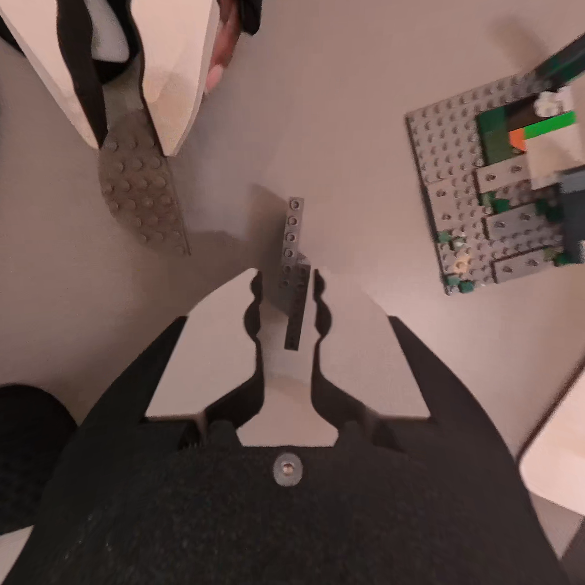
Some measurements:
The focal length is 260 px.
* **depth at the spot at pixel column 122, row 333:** 21.2 centimetres.
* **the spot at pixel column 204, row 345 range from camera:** 8.1 centimetres.
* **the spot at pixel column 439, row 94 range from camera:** 17.1 centimetres.
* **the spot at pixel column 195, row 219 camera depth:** 19.2 centimetres.
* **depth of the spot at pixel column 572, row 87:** 16.7 centimetres.
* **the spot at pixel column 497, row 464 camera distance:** 5.5 centimetres.
